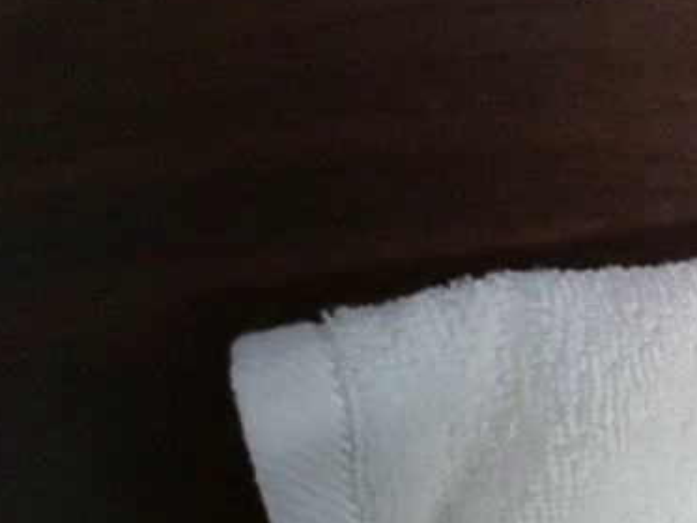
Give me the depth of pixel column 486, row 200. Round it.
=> The distance between the lens and pixel column 486, row 200 is 10 cm.
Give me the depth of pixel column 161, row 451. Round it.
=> The distance between the lens and pixel column 161, row 451 is 9 cm.
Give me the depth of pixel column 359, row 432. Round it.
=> The distance between the lens and pixel column 359, row 432 is 9 cm.
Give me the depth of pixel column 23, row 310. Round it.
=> The distance between the lens and pixel column 23, row 310 is 10 cm.
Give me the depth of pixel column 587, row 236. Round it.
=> The distance between the lens and pixel column 587, row 236 is 10 cm.
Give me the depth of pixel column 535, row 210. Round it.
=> The distance between the lens and pixel column 535, row 210 is 10 cm.
